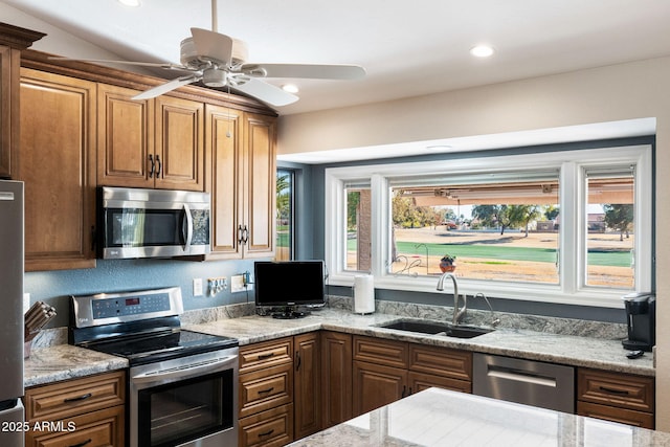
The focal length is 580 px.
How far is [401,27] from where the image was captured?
2791 millimetres

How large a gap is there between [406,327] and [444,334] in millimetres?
397

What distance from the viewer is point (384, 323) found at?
405 centimetres

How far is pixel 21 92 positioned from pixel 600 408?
3.25 m

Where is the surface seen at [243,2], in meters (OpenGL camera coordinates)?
(-0.42, 1.01, -2.66)

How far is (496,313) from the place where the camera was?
3.88 m

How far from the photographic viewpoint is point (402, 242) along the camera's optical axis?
4570 millimetres

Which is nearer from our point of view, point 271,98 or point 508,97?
point 271,98

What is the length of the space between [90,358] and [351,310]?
6.99 feet

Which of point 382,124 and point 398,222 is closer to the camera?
point 382,124

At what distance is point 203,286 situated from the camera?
409 centimetres

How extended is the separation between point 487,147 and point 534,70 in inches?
31.2

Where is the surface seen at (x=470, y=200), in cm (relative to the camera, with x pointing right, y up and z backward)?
(98, 17, -421)

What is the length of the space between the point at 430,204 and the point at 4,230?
9.52 feet

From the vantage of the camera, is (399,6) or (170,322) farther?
(170,322)

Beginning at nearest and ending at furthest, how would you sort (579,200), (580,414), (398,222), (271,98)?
(271,98) < (580,414) < (579,200) < (398,222)

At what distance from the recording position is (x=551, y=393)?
304 centimetres

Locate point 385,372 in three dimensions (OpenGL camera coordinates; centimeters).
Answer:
(32, -94, -369)

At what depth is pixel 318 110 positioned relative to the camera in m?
4.18

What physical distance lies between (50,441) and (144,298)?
1124mm

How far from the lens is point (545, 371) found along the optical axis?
121 inches

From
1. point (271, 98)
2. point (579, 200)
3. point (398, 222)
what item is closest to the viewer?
point (271, 98)

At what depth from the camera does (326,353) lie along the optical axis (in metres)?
3.98
